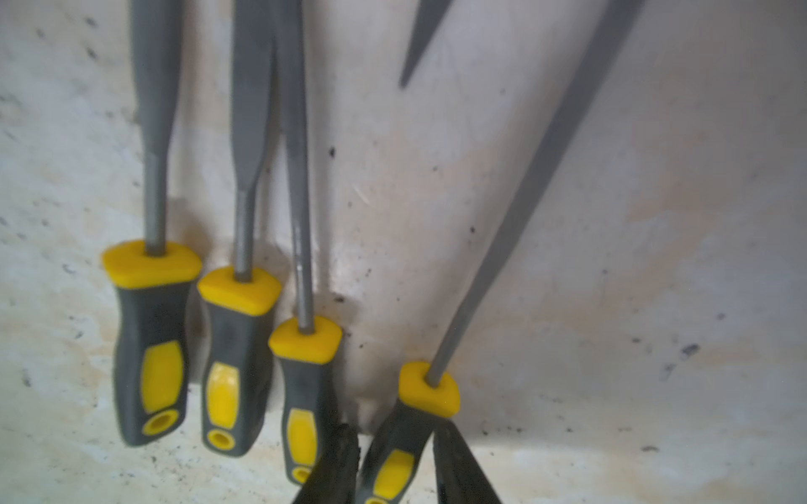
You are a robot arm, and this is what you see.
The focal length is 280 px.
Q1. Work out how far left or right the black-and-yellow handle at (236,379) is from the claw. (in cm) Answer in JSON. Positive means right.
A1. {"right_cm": -4.1}

